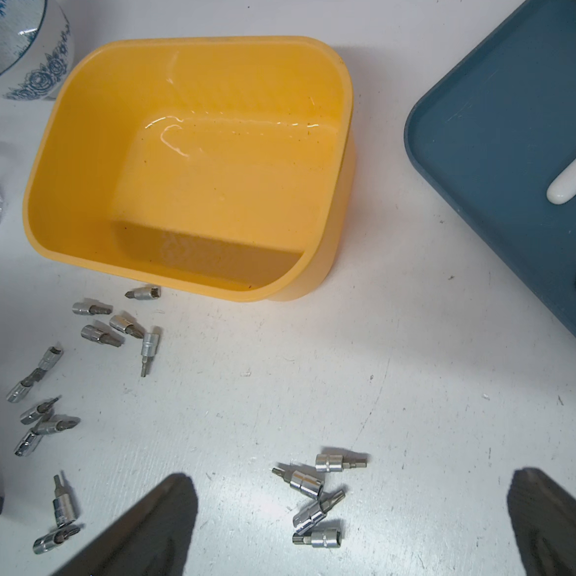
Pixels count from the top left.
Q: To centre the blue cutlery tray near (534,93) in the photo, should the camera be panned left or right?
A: right
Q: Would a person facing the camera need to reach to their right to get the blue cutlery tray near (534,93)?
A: no
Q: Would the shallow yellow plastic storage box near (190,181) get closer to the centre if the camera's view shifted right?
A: no
